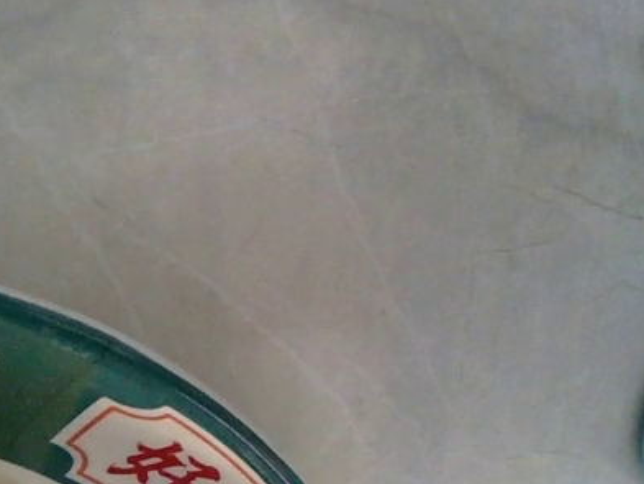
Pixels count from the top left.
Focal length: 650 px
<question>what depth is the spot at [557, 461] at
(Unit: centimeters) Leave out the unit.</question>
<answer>14.5</answer>
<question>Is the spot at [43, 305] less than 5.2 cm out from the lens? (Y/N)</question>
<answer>N</answer>
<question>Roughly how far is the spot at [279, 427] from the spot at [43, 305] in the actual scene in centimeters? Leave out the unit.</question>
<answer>4.4</answer>
